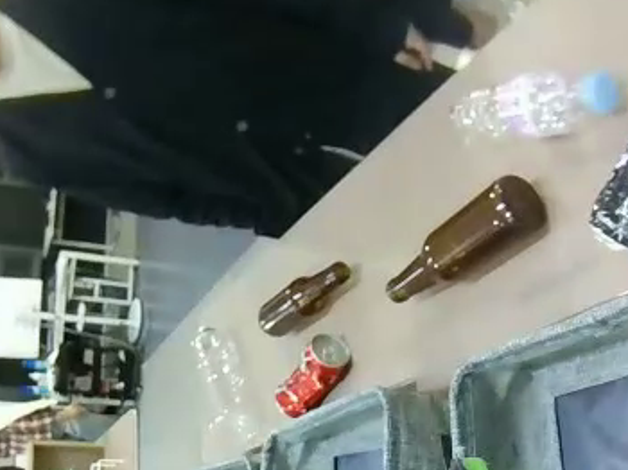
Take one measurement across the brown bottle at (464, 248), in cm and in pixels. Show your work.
Physical size ≈ 5.1 cm
Endpoints: (445, 221), (479, 268)
Apparent size = √((479 − 445)² + (268 − 221)²) = 58 px
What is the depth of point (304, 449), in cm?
78.8
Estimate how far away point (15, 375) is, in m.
5.411
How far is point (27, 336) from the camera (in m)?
4.819
